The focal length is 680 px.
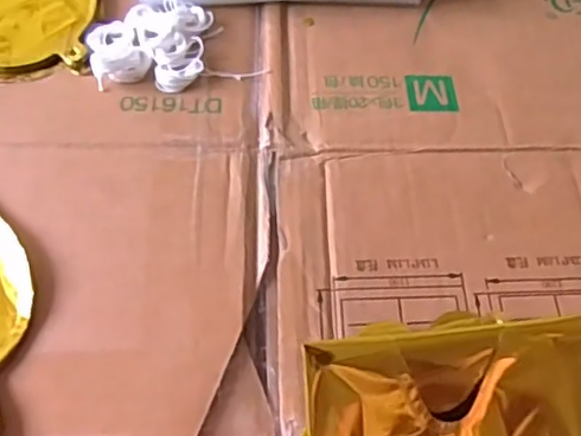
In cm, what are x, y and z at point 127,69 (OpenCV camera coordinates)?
(-10.6, -9.8, 45.1)

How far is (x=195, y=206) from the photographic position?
40.5cm

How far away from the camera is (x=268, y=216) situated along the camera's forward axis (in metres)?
0.402

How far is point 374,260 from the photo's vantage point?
38.7 cm

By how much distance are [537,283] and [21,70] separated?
0.356 metres

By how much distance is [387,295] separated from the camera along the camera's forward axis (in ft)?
1.236

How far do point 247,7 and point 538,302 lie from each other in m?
0.293

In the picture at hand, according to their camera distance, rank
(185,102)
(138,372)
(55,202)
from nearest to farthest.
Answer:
(138,372)
(55,202)
(185,102)

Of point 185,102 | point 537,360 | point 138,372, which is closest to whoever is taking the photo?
point 537,360

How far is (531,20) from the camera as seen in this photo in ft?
1.628

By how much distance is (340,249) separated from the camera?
0.390 metres

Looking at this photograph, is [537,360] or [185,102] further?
[185,102]

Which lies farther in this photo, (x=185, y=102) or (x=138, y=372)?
(x=185, y=102)

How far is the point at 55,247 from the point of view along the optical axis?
389mm

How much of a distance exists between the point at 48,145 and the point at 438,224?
244 millimetres

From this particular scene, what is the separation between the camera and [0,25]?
471 mm

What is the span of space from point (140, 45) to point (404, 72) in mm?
181

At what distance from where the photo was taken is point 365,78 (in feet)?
1.505

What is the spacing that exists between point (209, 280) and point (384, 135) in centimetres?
14.6

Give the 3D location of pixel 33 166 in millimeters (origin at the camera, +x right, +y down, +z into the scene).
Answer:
(-153, -32, 420)

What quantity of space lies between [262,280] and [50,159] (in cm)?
15.3

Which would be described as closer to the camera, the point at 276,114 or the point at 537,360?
the point at 537,360

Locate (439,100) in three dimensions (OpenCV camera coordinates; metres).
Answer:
(0.101, -0.080, 0.449)
